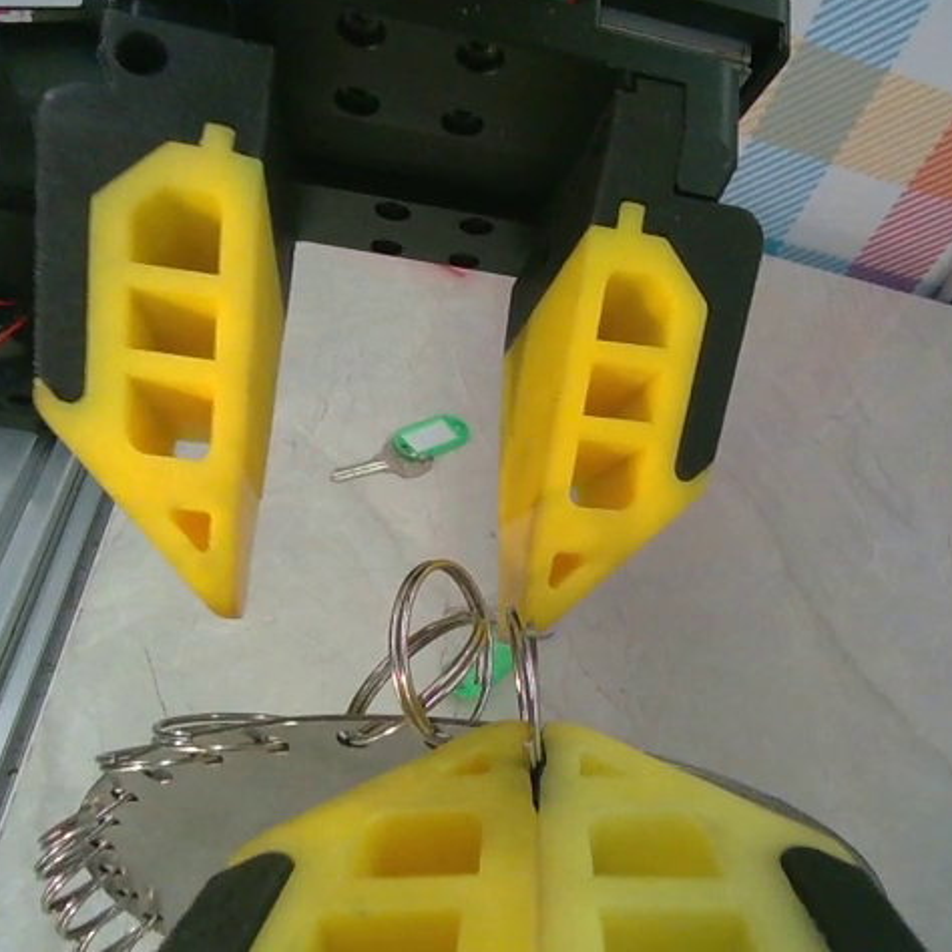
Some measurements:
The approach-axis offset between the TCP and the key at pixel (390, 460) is 30.4 centimetres.
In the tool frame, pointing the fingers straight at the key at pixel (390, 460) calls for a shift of 7.1 centimetres left and 10.4 centimetres down.
